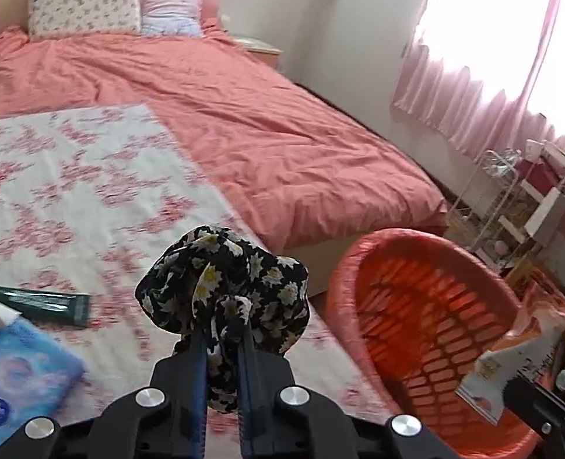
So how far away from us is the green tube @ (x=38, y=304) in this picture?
~17.7 centimeters

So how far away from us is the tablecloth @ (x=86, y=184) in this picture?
~28.6 centimeters

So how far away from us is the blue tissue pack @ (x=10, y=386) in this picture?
~12.4 centimeters

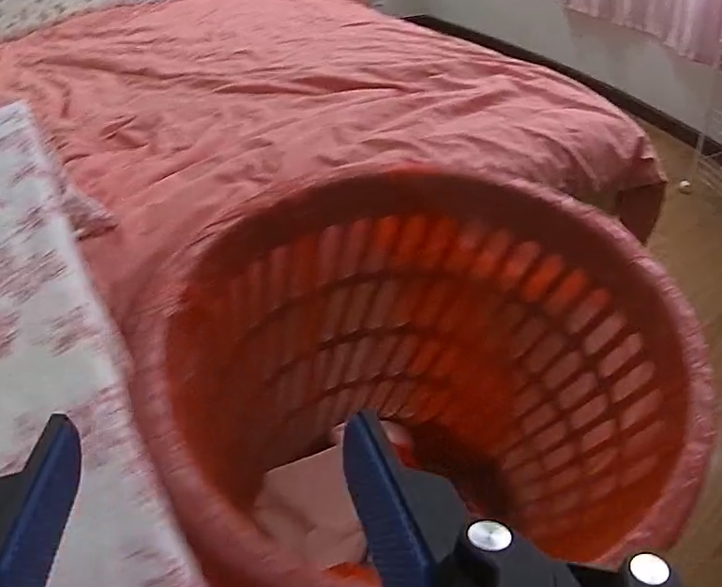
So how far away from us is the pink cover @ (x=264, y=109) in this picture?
~106.5 centimeters

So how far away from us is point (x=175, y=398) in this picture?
~23.3 centimeters

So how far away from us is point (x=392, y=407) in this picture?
~48.0 centimeters

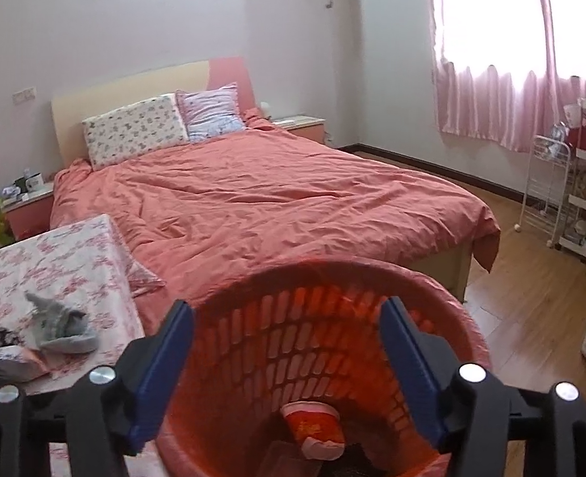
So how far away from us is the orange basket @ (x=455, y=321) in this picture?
~27.9 centimeters

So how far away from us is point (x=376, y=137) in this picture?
~314.6 centimeters

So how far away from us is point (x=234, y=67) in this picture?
~245.9 centimeters

